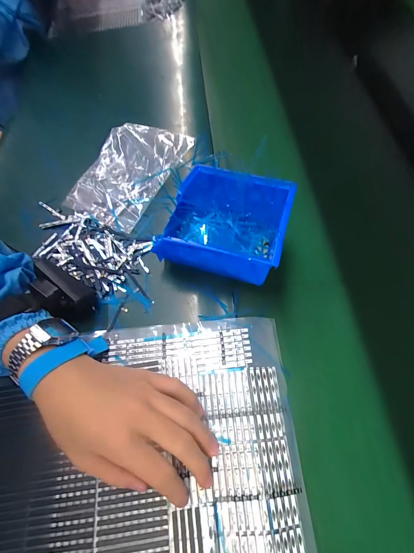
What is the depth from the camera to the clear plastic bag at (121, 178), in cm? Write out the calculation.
Edges: (163, 129), (100, 222)
Physical size across the view ≈ 16.9 cm
Size in the image = √((163 - 100)² + (222 - 129)²) = 112 px
Focal length ≈ 260 px
Distance = focal length · physical size / size in the image = 260 · 16.9 / 112 = 39.2 cm
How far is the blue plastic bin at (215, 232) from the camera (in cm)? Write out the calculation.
Edges: (170, 215), (283, 245)
Physical size across the view ≈ 13.7 cm
Size in the image = √((283 - 170)² + (245 - 215)²) = 117 px
Distance = focal length · physical size / size in the image = 260 · 13.7 / 117 = 30.4 cm
